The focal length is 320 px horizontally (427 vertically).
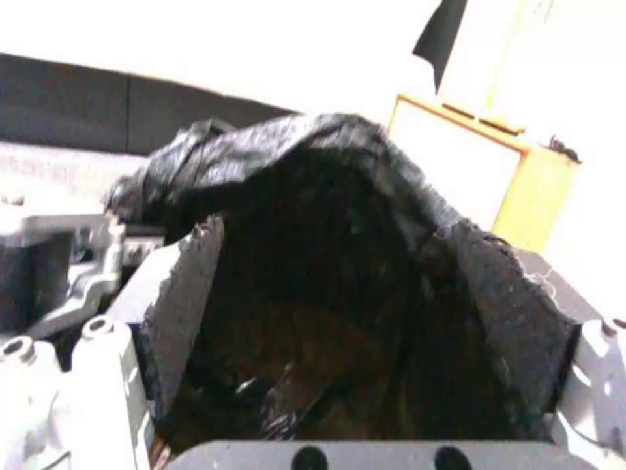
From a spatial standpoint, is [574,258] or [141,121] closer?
[141,121]

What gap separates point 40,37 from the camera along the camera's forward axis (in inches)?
20.39

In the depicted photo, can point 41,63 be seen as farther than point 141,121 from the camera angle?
No

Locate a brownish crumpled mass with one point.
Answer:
(307,365)

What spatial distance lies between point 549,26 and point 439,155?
19.16 inches

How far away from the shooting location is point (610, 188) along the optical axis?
806 mm

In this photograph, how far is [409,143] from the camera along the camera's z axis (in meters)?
0.894

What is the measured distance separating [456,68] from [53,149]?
1202 mm

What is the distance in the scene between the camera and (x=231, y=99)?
759mm

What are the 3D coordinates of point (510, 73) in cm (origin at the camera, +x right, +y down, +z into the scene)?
(63.1, -39.1, 100.9)

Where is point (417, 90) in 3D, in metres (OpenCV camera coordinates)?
(0.365, -0.387, 1.118)

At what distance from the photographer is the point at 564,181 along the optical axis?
807 millimetres

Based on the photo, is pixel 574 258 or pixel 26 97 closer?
pixel 26 97

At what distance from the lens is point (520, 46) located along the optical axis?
989 millimetres

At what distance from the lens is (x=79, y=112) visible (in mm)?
625

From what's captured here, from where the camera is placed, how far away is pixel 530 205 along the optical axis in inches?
29.67

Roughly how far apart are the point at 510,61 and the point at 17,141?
129.0 centimetres

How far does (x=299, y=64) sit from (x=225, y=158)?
646 millimetres
